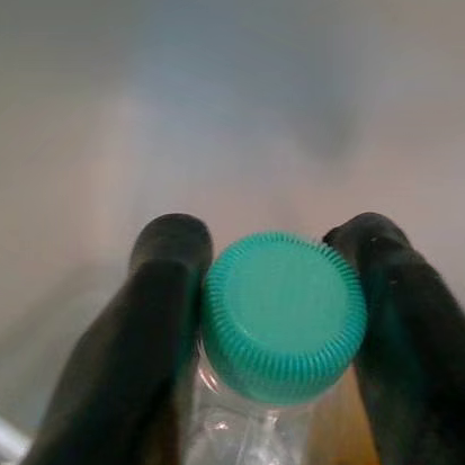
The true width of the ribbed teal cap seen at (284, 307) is 1.1 inches.
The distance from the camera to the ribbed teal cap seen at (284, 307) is 3.1 inches.
